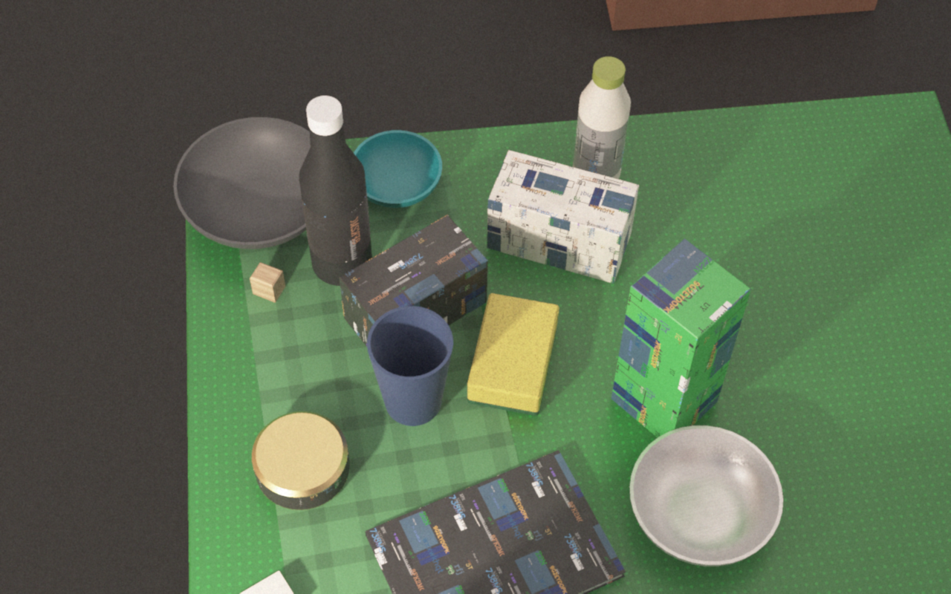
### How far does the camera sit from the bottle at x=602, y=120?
about 4.7 feet

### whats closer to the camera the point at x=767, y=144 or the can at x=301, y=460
the can at x=301, y=460

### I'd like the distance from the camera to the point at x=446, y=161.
about 5.1 feet

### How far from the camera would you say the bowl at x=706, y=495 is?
about 4.4 feet

